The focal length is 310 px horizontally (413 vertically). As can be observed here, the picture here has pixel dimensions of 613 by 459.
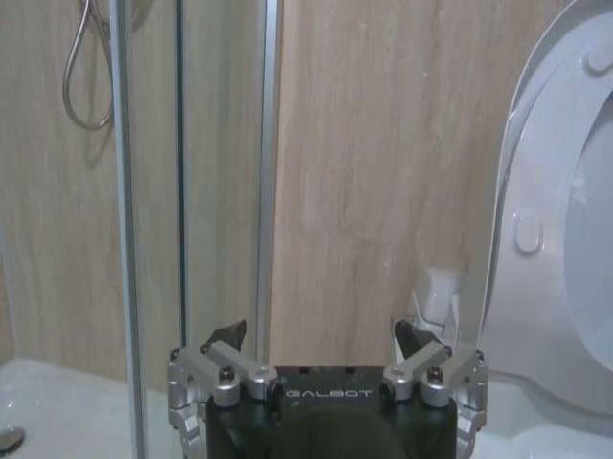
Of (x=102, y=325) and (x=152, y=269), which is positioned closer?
(x=152, y=269)

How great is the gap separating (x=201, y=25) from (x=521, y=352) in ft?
1.79

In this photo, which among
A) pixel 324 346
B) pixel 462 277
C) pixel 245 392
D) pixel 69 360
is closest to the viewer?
pixel 245 392

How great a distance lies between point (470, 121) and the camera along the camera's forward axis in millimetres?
704

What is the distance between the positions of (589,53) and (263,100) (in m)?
0.57

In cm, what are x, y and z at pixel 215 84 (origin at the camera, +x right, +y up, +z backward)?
(-14.4, 17.7, -49.6)

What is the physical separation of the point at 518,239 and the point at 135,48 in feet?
1.59

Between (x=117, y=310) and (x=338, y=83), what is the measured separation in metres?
0.81

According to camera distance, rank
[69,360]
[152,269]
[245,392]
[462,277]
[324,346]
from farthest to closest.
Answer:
[69,360] → [324,346] → [462,277] → [152,269] → [245,392]

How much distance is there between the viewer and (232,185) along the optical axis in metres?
0.62

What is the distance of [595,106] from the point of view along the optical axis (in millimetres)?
425

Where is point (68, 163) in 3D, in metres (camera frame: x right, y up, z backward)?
(-0.680, 0.147, -0.891)

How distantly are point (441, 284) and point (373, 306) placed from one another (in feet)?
0.62

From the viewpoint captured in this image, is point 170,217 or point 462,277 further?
point 462,277

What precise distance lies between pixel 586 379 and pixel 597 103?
27.9 cm

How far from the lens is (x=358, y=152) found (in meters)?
0.74

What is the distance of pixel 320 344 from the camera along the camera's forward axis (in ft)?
2.62

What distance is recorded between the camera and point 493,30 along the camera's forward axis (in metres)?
0.68

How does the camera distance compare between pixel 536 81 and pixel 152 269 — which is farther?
pixel 536 81

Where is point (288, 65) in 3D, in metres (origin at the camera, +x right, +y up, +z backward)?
(-0.043, 0.298, -0.738)

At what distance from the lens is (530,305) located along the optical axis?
15.52 inches

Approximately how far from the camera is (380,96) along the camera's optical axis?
720 mm

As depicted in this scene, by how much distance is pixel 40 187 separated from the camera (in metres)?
0.91
